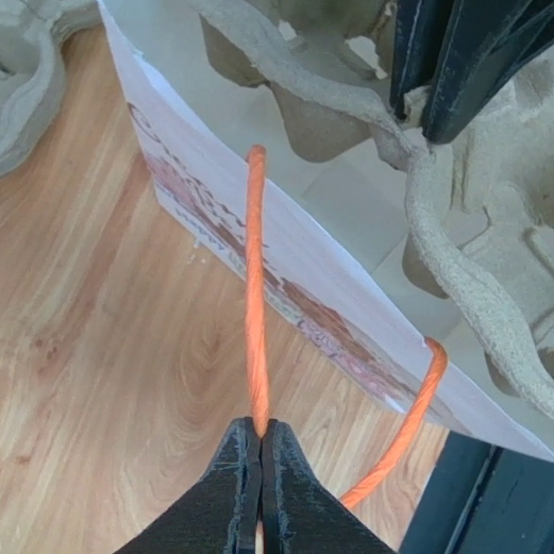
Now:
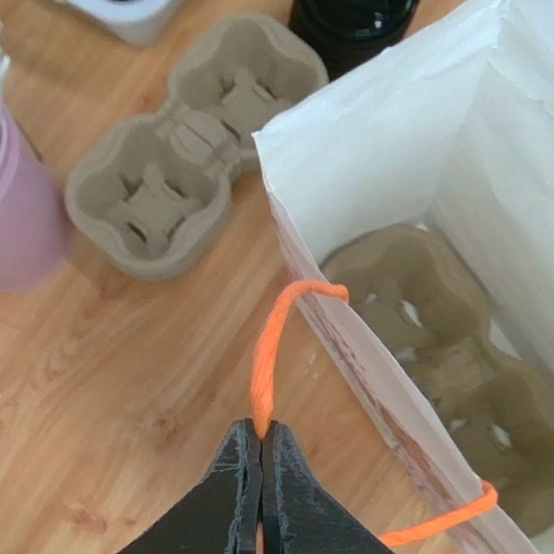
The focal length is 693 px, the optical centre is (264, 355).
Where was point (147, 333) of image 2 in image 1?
[2, 244]
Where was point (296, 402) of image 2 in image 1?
[187, 293]
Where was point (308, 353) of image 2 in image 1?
[192, 236]
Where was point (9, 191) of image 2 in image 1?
out of view
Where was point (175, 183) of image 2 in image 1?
out of view
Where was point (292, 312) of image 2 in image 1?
[166, 191]
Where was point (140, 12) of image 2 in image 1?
out of view
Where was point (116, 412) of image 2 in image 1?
out of view
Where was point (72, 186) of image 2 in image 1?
out of view
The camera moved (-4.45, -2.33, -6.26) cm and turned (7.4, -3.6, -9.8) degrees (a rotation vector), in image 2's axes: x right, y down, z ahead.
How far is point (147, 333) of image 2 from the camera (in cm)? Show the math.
Same point in image 1: (2, 244)
Lens distortion: small
Without the rotation = (2, 244) rotated by (-7.4, 3.6, 9.8) degrees = (68, 298)
Disparity in x = 68 − 147 = -79 px
Pixels from centre = 68 − 264 = -196 px
Depth = (focal length × move right − pixels from centre × move ahead) ÷ disparity = (693 × (-4.45) − (-196) × (-6.26)) ÷ (-79) = (-3083.85 − 1226.96) ÷ (-79) = -4310.81 ÷ (-79) = 54.6 cm
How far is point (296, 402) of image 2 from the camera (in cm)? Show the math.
Same point in image 1: (187, 293)
Lens distortion: small
Without the rotation = (187, 293) rotated by (-7.4, 3.6, 9.8) degrees = (235, 374)
Disparity in x = 235 − 296 = -61 px
Pixels from centre = 235 − 264 = -29 px
Depth = (focal length × move right − pixels from centre × move ahead) ÷ disparity = (693 × (-4.45) − (-29) × (-6.26)) ÷ (-61) = (-3083.85 − 181.54) ÷ (-61) = -3265.39 ÷ (-61) = 53.5 cm
